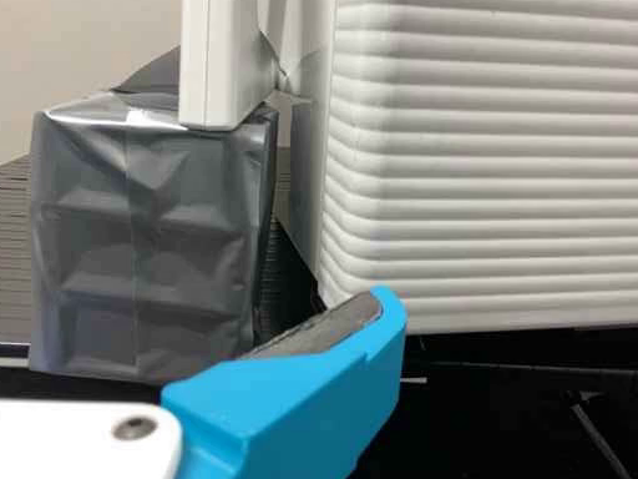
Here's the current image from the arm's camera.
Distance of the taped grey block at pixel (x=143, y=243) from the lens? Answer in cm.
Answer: Roughly 21.6 centimetres
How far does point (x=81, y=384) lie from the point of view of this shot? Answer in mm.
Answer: Roughly 262 millimetres
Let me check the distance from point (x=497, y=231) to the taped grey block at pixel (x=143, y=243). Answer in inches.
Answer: Roughly 5.4 inches
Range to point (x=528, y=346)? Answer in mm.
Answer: Roughly 293 millimetres
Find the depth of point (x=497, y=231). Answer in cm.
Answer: Roughly 20.2 centimetres
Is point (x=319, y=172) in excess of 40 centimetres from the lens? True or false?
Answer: False
